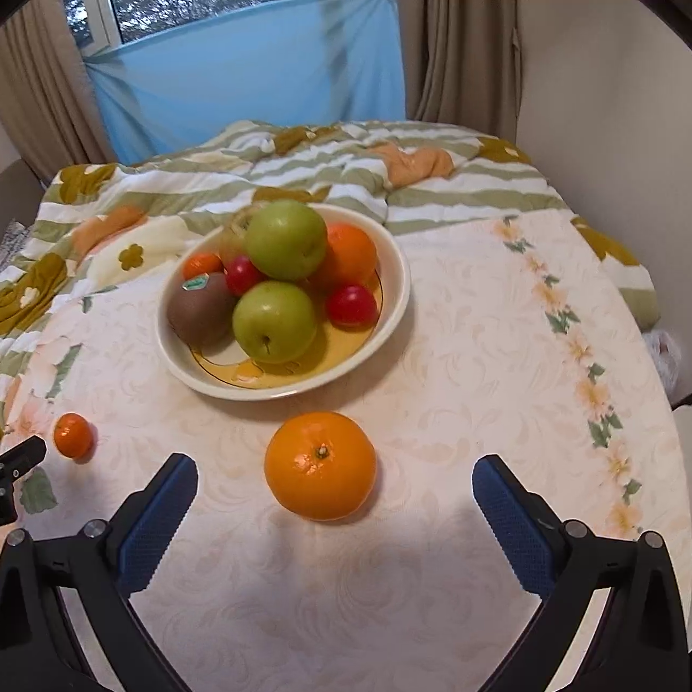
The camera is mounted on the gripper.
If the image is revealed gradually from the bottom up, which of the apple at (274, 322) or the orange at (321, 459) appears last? the apple
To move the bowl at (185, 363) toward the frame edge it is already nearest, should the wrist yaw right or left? right
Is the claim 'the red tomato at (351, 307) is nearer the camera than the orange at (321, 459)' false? yes
